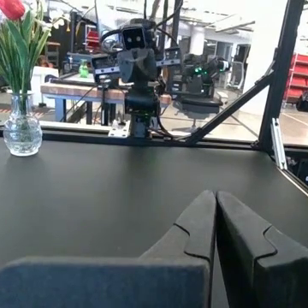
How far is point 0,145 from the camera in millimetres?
673

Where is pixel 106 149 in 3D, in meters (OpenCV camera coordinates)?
(-0.114, -0.012, 0.705)

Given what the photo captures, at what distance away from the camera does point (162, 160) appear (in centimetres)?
66.2

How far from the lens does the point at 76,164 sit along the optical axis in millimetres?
603

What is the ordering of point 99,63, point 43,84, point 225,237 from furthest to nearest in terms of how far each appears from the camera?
point 43,84 > point 99,63 > point 225,237

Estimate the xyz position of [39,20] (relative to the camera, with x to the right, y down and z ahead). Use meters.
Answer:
(-0.214, -0.253, 0.555)

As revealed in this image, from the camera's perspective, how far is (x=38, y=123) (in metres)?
0.648

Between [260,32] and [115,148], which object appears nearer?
[115,148]

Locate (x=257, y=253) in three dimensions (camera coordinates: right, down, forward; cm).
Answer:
(2.3, 2.2, 5.8)

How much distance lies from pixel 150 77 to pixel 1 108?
4.299m

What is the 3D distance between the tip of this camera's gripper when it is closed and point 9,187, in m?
0.474

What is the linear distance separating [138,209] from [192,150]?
12.74 inches

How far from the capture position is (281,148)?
701mm

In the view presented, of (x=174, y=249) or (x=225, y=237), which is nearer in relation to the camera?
(x=174, y=249)

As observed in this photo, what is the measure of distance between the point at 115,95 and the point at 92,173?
1224mm

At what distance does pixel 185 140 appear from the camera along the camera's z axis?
0.753 m

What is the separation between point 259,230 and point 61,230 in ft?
1.213

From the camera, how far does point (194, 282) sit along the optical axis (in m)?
0.034

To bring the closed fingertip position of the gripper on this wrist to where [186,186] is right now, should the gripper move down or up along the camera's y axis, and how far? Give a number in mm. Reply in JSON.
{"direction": "down", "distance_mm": 44}

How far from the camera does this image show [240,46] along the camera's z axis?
4.146 metres

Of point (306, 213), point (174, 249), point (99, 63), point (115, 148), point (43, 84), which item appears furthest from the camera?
point (43, 84)

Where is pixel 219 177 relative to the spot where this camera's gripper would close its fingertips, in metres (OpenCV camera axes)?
(0.117, 0.031, 0.480)

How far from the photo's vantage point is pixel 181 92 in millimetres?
2266

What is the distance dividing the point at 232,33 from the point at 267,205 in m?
4.217

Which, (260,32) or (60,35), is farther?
(60,35)

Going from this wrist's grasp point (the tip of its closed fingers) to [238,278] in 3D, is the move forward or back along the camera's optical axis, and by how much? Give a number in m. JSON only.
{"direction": "back", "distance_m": 0.035}

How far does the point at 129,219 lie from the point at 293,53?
0.593 metres
